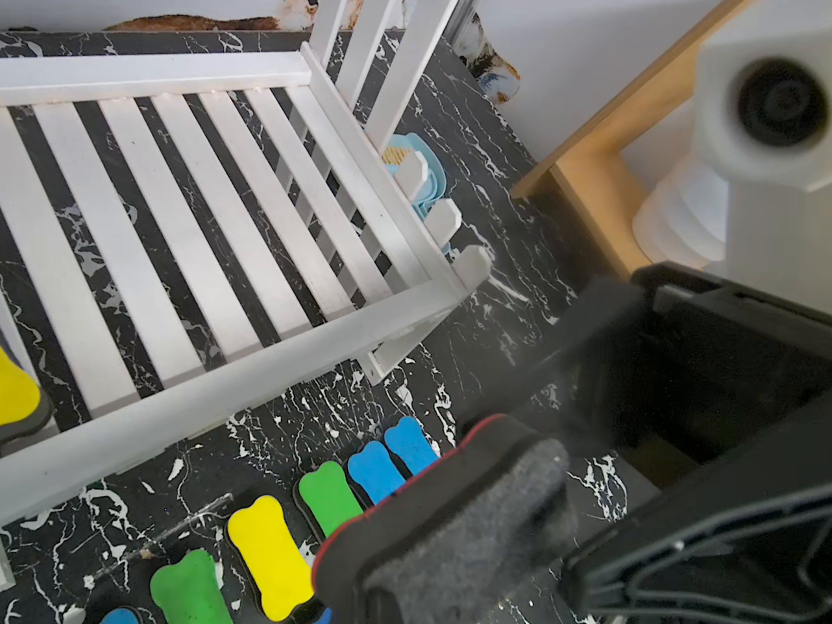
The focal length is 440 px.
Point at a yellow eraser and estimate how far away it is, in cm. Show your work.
Position in the image: (259, 532)
Opposite edges: (249, 569), (296, 547)
Size in pixels = √((296 − 249)² + (569 − 547)²) = 52 px
Physical size ≈ 3.3 cm
Distance from the camera = focal length × physical size / size in pixels = 440 × 3.3 / 52 = 27.9 cm
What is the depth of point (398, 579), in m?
0.084
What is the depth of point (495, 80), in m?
0.721
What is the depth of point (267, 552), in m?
0.292
